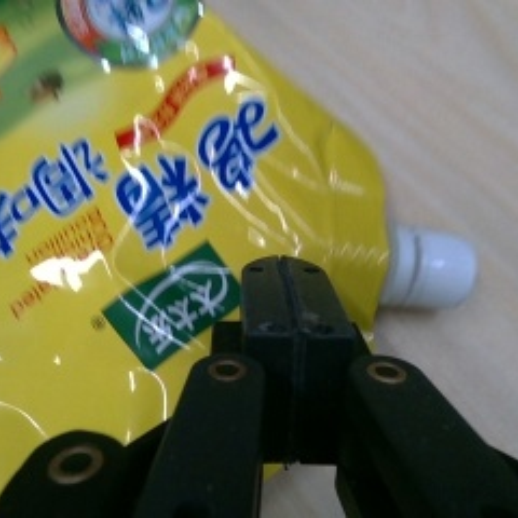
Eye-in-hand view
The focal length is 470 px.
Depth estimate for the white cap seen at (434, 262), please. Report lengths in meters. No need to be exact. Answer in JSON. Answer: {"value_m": 0.11}
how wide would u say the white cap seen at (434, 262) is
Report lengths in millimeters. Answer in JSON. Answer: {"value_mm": 20}
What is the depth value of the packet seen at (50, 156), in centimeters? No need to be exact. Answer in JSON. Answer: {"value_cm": 12}
